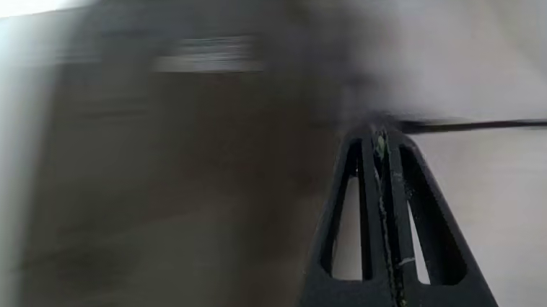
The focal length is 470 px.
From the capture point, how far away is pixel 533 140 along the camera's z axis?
0.385 metres

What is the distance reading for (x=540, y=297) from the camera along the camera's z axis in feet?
1.165

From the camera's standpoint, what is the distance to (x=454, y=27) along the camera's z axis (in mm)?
434

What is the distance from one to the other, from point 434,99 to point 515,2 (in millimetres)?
115

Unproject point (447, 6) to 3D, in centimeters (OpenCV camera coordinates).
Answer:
(16.8, -14.3, 43.7)

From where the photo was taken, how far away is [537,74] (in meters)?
0.395

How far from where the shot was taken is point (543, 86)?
39.1cm

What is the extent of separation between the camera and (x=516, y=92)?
15.81 inches

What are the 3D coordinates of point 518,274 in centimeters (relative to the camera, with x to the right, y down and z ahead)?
(20.6, 10.3, 36.8)

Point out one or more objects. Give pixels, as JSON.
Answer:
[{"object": "cooker", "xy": [160, 189]}]

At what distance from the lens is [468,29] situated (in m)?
0.428

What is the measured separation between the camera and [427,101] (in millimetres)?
434
